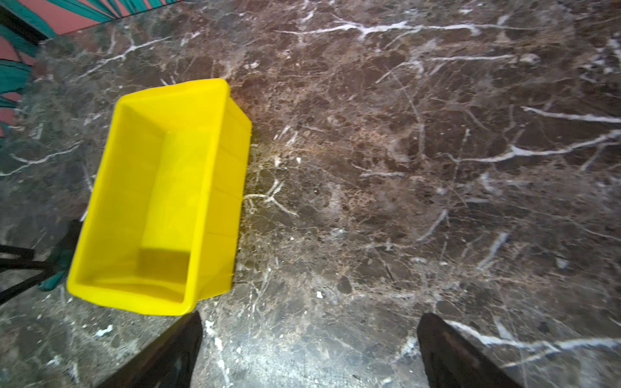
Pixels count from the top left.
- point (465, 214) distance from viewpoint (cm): 22.1
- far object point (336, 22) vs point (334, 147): point (336, 22)
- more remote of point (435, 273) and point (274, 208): point (274, 208)
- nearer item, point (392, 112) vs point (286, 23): point (392, 112)
